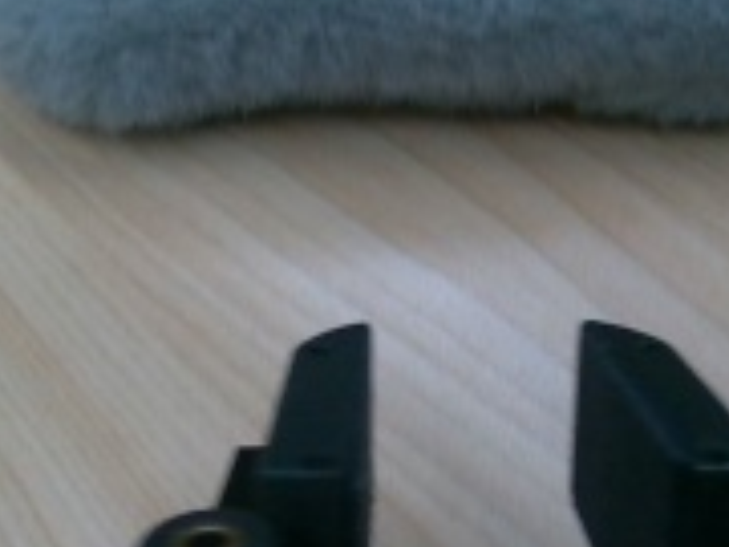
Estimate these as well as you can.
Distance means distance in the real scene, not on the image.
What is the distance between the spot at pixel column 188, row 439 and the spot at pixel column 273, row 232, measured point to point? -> 4.5 cm
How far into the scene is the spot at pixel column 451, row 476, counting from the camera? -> 14.5 cm
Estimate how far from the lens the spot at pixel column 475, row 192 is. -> 17.7 cm
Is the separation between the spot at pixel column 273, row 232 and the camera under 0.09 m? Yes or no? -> no
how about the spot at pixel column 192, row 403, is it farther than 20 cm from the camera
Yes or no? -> no
